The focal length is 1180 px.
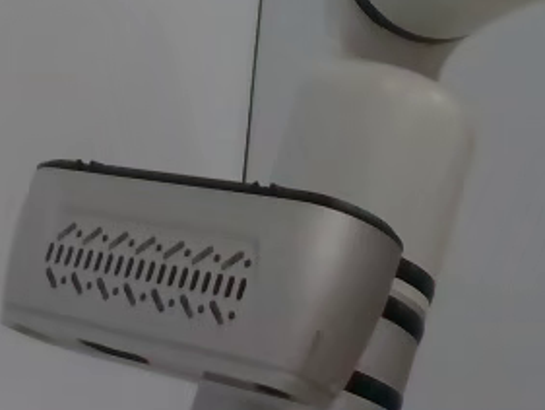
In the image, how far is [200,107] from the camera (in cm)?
95.7

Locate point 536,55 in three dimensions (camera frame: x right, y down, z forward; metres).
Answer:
(0.207, -0.117, 0.956)

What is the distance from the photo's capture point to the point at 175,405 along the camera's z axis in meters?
0.94

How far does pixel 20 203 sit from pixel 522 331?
1.372ft

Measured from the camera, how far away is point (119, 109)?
84.8 centimetres

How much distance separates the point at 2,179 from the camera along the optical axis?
0.73 meters

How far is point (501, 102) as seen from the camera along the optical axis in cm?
96.1

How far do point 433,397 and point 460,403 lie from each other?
0.02 metres

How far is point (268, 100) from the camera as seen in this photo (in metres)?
1.03

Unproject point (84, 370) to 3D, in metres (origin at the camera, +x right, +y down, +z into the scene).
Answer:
(-0.133, 0.117, 0.828)

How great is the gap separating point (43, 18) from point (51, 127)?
7.0 cm

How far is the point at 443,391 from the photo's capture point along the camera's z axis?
37.61 inches

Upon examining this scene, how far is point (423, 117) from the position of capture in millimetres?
366

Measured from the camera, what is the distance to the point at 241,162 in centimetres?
102.6

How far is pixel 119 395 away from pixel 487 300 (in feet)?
1.00

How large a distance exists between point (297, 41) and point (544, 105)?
0.21 m

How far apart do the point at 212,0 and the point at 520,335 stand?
36.3 cm

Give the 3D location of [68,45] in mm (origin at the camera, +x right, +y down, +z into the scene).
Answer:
(-136, -107, 790)
